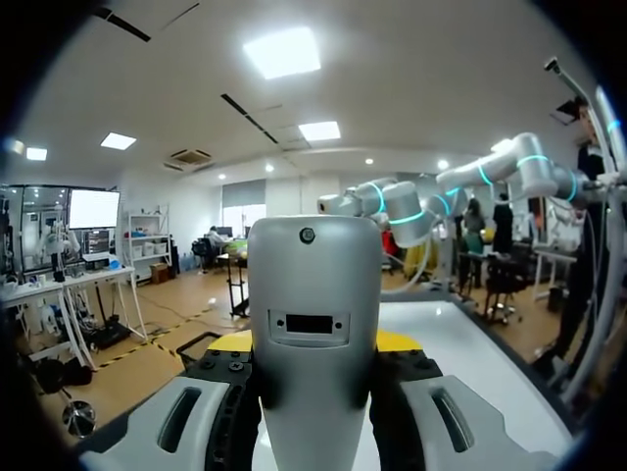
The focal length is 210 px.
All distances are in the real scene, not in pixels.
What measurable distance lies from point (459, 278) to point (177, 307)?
4.246 m

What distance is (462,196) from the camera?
65.7 cm

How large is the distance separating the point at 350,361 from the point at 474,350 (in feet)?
1.446

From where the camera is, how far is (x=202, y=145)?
118.46 inches

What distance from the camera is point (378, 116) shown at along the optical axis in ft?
8.226

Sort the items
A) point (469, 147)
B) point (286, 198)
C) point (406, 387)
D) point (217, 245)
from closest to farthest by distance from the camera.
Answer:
point (406, 387), point (469, 147), point (217, 245), point (286, 198)

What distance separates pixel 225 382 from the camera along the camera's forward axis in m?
0.055

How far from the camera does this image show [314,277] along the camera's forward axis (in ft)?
0.226

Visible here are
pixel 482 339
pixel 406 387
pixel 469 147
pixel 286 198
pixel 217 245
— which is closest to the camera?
pixel 406 387

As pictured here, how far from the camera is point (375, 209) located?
58.5 centimetres

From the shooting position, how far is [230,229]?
17.459 feet

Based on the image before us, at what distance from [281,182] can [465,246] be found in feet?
14.459

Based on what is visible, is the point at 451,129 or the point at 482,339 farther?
the point at 451,129

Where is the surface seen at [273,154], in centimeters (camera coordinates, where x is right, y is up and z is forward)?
(-92.4, 183.2, 396.4)

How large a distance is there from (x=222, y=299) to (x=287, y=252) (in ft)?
10.439

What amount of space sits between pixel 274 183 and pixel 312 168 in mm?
1087

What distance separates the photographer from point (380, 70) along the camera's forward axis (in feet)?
4.925

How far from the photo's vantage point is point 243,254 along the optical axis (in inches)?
81.04

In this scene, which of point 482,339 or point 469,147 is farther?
point 469,147

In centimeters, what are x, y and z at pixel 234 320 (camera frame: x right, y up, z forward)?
(-97.0, -89.7, 215.2)

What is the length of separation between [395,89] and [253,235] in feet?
8.733

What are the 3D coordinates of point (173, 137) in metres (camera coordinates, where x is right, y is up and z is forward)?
(-2.315, 1.684, 2.410)

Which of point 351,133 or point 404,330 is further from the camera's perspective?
point 351,133
